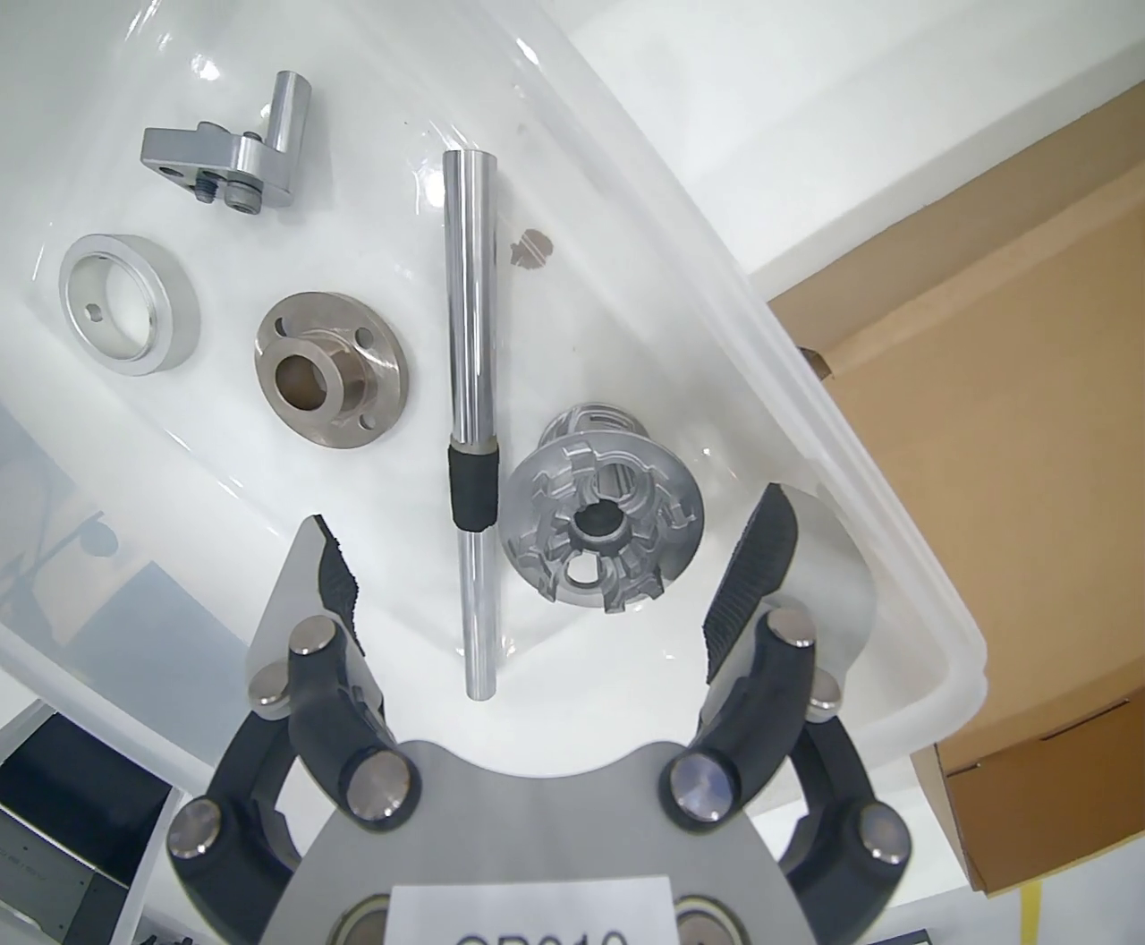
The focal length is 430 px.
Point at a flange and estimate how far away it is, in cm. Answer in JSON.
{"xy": [332, 369], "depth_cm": 14.4}
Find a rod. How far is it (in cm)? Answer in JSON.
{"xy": [470, 172], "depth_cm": 13.2}
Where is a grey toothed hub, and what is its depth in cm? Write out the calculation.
Position in the image: (602, 516)
Edges: (534, 585), (663, 447)
Apparent size = sqrt((663 - 534)**2 + (585 - 447)**2) = 189 px
Physical size ~ 5.2 cm
Depth = focal length * physical size / apparent size = 430 * 5.2 / 189 = 11.8 cm
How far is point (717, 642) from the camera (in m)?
0.09
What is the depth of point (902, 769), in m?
0.26
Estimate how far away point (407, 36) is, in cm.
12.6
